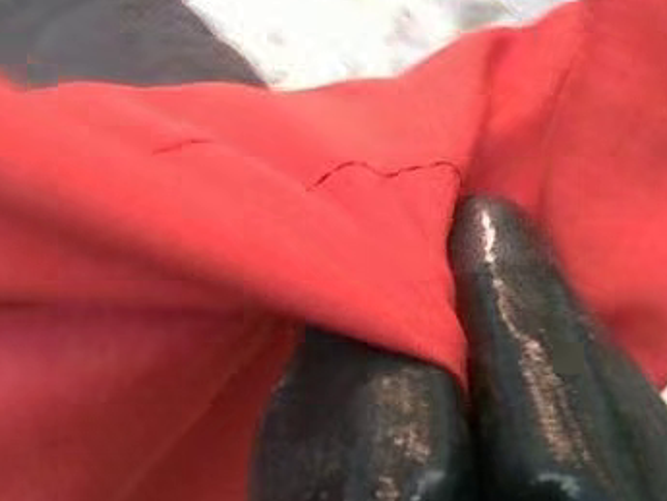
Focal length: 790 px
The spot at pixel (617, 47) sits 3.9 in from the camera.
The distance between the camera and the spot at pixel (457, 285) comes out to 2.9 in.
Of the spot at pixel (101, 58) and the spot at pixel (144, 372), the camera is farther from the spot at pixel (101, 58).
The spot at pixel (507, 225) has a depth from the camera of 3.2 in.
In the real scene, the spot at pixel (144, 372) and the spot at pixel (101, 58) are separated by 14.4 in, point to point.
